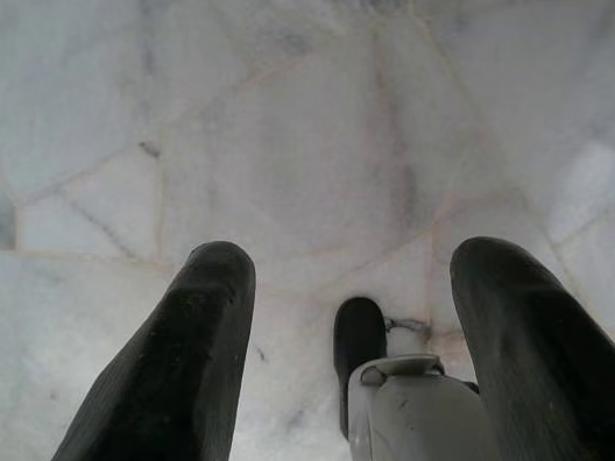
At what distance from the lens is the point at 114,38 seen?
2.311ft

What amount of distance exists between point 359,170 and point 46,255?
0.455m

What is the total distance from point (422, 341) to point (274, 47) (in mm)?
471

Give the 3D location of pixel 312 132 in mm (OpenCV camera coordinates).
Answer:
(8, -140, 684)

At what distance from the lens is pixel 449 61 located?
0.696 meters

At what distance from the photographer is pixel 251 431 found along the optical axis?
2.124 ft

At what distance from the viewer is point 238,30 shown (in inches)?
27.62

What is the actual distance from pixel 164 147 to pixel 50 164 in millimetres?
163

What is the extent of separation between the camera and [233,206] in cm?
67.5

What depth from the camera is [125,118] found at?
2.265ft

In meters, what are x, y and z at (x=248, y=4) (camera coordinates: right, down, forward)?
(-0.086, -0.331, 0.706)

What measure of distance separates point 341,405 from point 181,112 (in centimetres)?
46.9

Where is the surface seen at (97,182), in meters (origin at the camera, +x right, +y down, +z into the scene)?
(-0.296, -0.068, 0.682)

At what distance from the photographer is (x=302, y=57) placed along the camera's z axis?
69.6 cm

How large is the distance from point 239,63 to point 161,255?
297 mm

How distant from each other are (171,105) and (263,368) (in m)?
0.394

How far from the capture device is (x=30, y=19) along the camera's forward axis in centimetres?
71.1

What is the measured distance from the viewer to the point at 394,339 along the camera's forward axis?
2.152ft
